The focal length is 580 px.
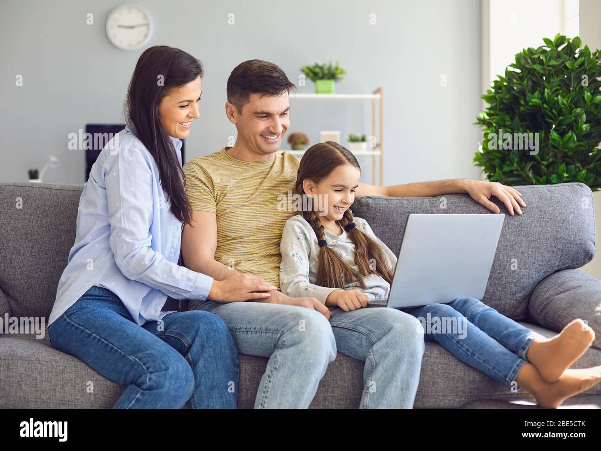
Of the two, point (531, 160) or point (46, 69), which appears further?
point (46, 69)

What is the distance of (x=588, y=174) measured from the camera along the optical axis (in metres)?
2.34

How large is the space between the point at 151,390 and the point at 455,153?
12.8 feet

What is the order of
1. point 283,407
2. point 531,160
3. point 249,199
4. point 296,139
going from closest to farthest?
1. point 283,407
2. point 249,199
3. point 531,160
4. point 296,139

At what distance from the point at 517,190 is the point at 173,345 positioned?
3.91 feet

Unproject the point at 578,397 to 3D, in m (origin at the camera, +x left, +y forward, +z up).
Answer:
(-0.70, 1.46, -0.43)

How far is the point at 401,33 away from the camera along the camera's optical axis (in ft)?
15.1

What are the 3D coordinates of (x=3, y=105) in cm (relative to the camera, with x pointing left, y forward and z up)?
(230, 451, 93)

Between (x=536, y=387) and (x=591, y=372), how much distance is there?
12 cm

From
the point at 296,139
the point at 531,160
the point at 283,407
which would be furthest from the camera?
the point at 296,139

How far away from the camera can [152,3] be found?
4.50m

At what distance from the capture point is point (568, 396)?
1.31m

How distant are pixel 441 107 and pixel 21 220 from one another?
3.65 metres

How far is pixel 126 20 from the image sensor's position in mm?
4466

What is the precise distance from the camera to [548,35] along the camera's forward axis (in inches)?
169

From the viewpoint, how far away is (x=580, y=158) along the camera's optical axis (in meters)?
2.38

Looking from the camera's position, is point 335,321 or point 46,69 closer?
point 335,321

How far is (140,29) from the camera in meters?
4.48

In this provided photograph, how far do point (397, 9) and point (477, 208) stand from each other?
3206 millimetres

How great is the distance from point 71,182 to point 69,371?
3.53m

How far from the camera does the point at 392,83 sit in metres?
4.65

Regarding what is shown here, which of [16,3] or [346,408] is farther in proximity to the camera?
[16,3]

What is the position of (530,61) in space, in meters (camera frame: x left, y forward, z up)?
(-0.95, 2.41, 0.68)
